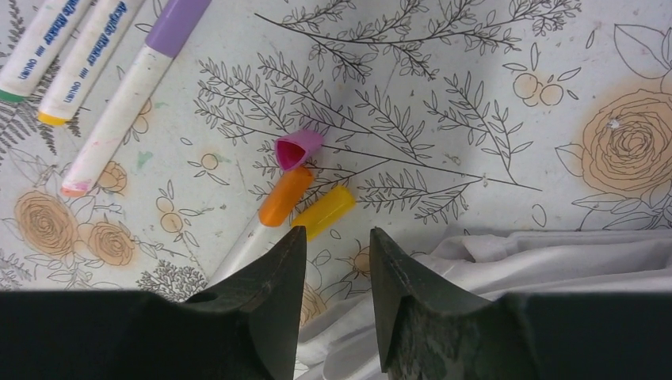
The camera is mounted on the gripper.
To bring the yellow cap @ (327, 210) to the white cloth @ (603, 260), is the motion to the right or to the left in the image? right
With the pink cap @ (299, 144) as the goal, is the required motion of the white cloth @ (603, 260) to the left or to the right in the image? left
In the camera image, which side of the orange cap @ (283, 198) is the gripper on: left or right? right
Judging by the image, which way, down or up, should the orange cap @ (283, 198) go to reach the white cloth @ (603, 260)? down
